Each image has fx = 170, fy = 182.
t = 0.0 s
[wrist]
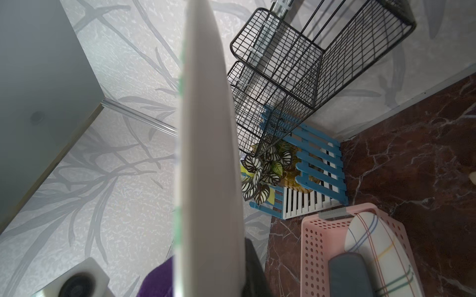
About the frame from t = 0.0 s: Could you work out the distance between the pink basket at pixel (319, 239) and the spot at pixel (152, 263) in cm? 61.6 centimeters.
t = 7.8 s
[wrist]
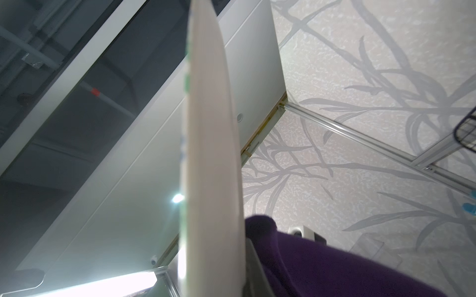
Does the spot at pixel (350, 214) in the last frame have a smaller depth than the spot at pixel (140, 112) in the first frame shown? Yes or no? Yes.
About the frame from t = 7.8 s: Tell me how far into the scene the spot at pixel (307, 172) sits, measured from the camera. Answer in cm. 75.7 centimeters.
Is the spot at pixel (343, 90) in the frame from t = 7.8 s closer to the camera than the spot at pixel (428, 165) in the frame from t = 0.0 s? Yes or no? No.
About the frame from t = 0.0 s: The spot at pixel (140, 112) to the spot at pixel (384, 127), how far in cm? 93.6 centimeters.
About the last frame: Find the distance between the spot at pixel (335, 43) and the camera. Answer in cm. 47.6 centimeters.
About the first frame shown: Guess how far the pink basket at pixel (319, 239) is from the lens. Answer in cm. 46.3 centimeters.
